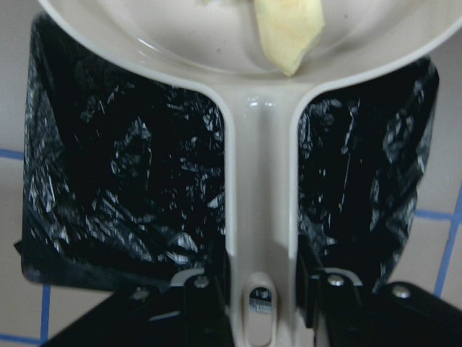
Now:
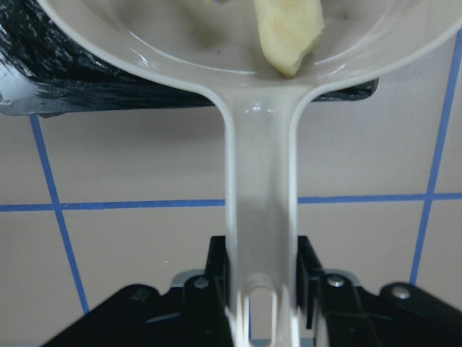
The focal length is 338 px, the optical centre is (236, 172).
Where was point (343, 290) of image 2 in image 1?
on the gripper
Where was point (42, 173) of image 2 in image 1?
[38, 334]
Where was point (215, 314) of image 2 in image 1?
on the gripper
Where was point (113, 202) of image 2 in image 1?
out of view
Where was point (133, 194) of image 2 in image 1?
out of view
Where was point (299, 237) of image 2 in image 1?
on the gripper
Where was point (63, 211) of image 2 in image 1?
out of view
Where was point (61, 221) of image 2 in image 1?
out of view
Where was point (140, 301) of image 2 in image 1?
on the gripper
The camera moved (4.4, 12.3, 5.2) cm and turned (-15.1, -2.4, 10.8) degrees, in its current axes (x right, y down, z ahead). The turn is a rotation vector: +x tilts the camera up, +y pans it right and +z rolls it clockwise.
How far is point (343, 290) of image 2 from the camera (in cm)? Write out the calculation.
Same point in image 1: it moves with the camera, so can't triangulate
Estimated depth ≈ 10.5 cm
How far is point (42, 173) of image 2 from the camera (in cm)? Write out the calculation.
Same point in image 1: (38, 334)
Lens distortion: small
Corrected for the turn = (38, 334) rotated by (15.1, 2.4, -10.8) degrees = (96, 261)
Shift in y = 261 − 173 = 88 px
Pixels from centre = 261 − 172 = 89 px
Depth = (focal length × move down − pixels from centre × move ahead) ÷ shift = (338 × 12.3 − 89 × 5.2) ÷ 88 = (4157.4 − 462.8) ÷ 88 = 3694.6 ÷ 88 = 42.0 cm
